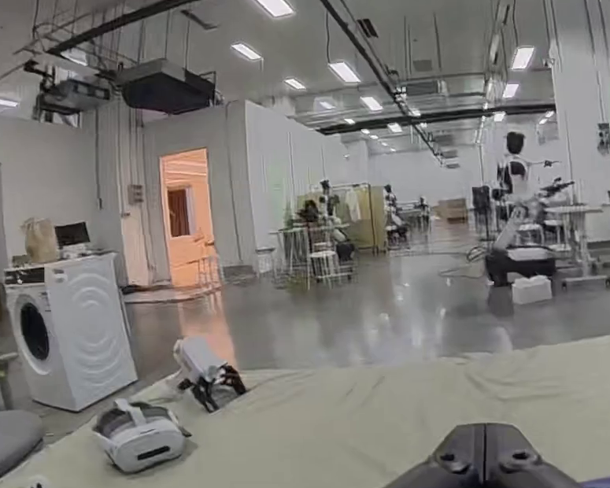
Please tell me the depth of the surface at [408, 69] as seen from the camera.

Close to 8133 millimetres.

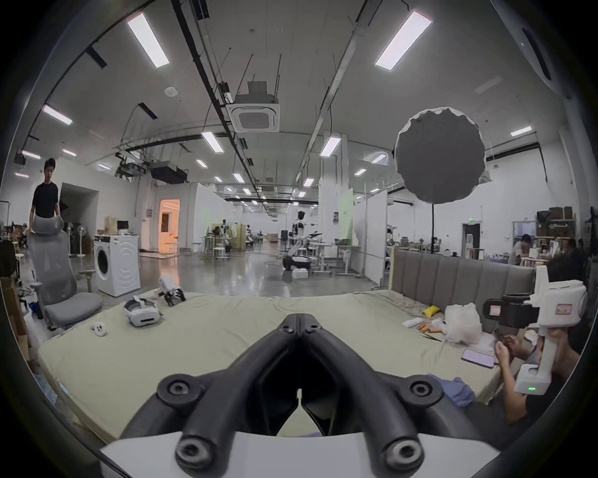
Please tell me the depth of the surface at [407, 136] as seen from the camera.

Close to 997 millimetres.

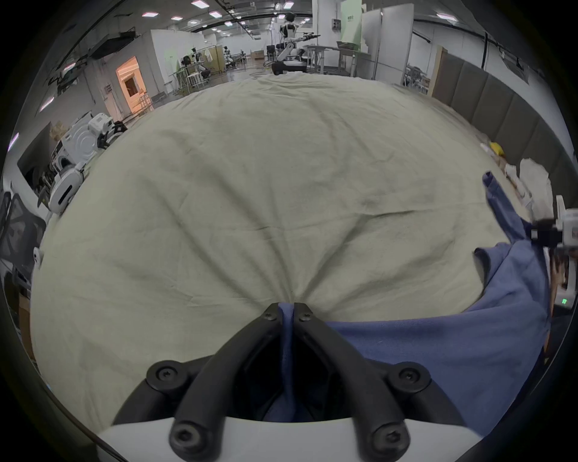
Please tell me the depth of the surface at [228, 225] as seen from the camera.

Close to 132 millimetres.

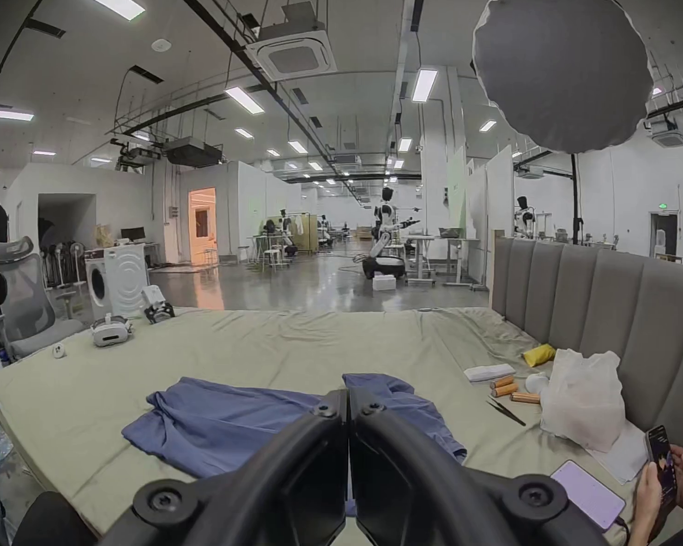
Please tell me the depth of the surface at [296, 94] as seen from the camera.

Close to 6547 millimetres.

